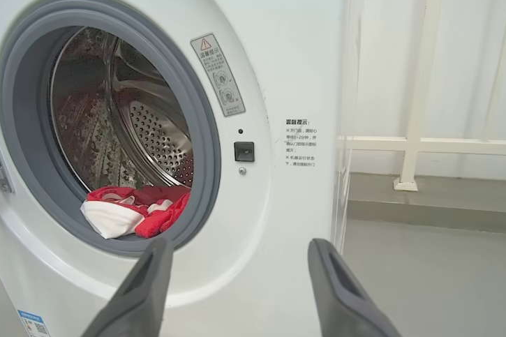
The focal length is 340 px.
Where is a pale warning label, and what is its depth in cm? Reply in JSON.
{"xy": [209, 52], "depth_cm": 32.1}
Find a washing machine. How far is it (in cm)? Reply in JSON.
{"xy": [109, 107], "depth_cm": 73.4}
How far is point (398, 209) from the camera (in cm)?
93.7
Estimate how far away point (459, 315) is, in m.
0.681
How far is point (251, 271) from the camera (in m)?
0.392
